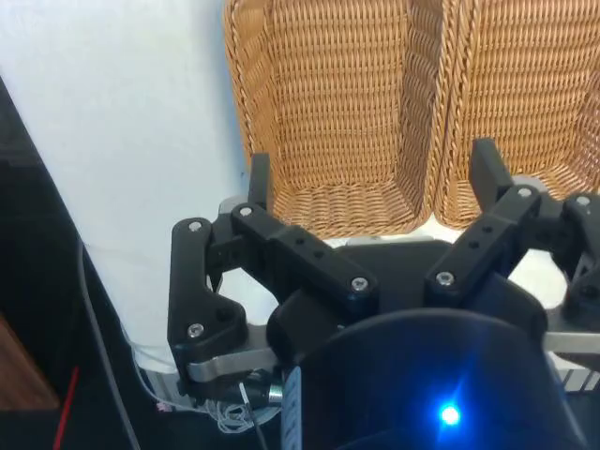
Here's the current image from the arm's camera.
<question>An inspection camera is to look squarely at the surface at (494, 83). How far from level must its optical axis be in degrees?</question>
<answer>88</answer>
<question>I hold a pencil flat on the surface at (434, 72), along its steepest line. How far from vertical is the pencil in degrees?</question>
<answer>22</answer>
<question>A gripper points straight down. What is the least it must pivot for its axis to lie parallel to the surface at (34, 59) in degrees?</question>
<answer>90</answer>
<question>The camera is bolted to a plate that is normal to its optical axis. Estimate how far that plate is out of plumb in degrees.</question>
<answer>45</answer>
